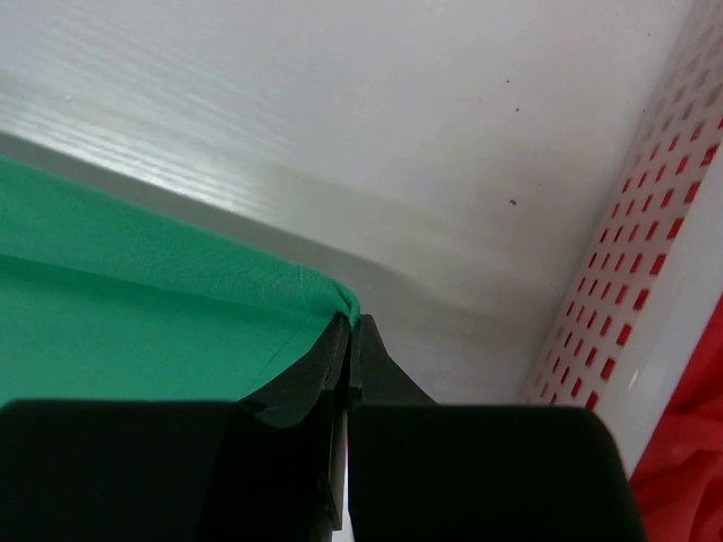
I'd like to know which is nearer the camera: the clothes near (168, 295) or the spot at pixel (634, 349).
The spot at pixel (634, 349)
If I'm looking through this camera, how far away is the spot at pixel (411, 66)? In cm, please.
17.8 cm
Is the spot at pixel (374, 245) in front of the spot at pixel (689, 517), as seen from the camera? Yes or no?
No
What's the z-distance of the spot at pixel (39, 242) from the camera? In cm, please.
16.7 cm
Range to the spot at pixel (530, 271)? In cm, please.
19.2 cm
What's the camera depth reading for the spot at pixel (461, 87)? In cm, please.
18.0 cm
